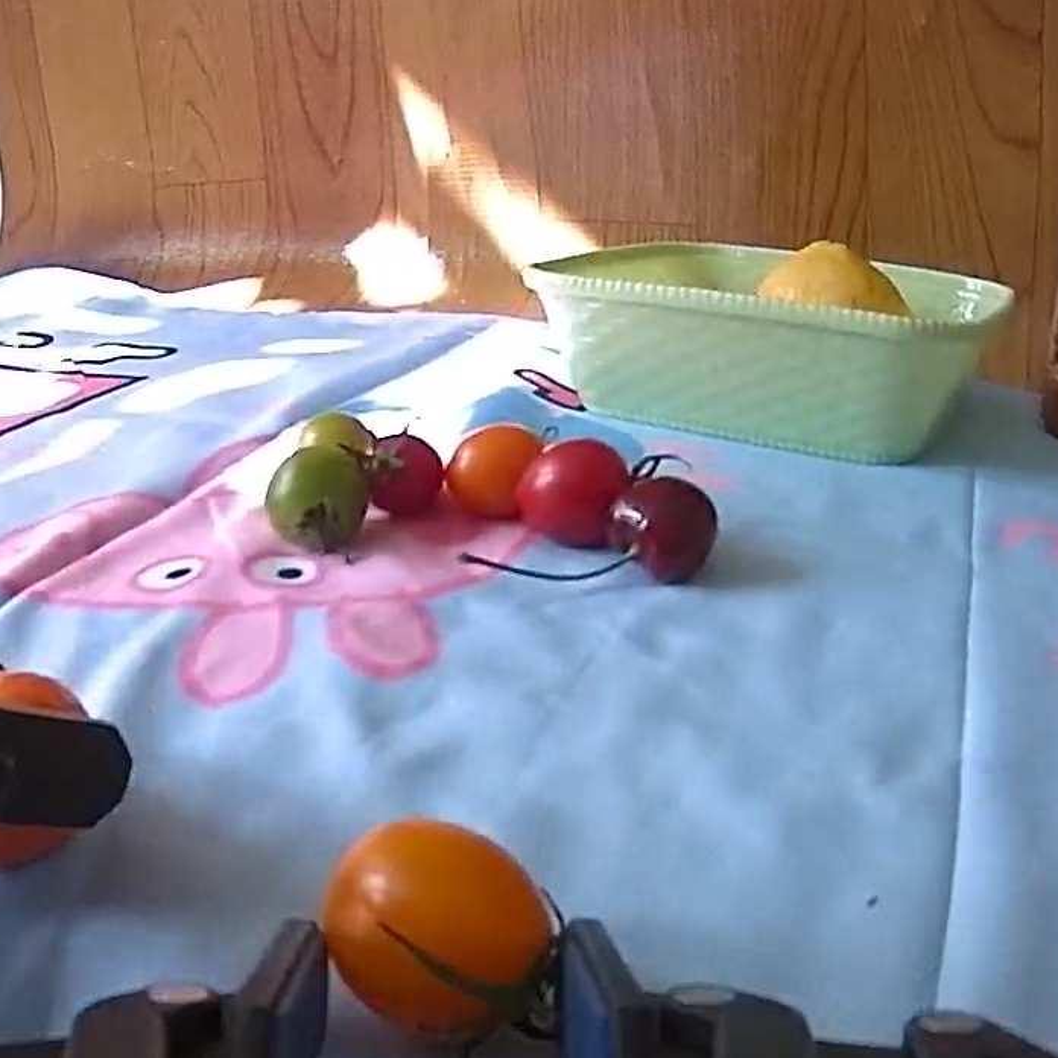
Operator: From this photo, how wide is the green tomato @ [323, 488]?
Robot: Just about 2.8 cm.
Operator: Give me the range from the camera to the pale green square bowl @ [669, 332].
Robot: Estimated at 36.6 cm.
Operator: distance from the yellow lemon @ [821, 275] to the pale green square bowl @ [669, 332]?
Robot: ~9.0 cm
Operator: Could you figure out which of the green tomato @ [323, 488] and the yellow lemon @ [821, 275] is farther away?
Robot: The yellow lemon, I'd say.
